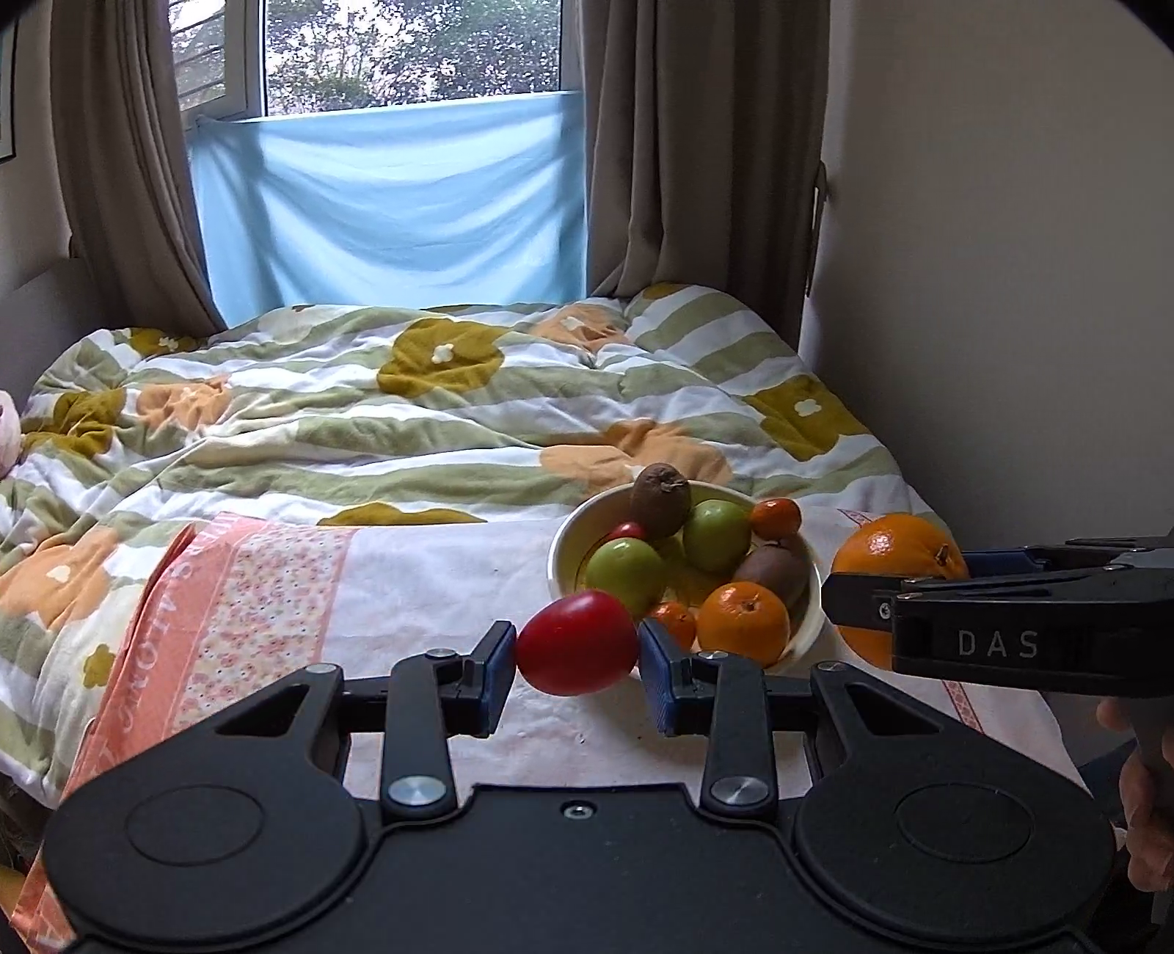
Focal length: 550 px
nearer the camera? the red tomato @ (580, 643) or the large orange @ (743, 617)
red tomato
how far is the red tomato @ (580, 643) from the large orange @ (743, 617) in real life
[inches] A rough figure will do. Leave out the unit.
8
